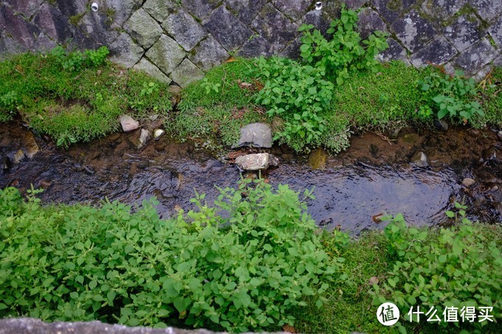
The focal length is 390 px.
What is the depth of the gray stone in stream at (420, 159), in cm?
500.8
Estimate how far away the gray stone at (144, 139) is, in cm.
530.9
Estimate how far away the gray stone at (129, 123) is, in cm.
535.2
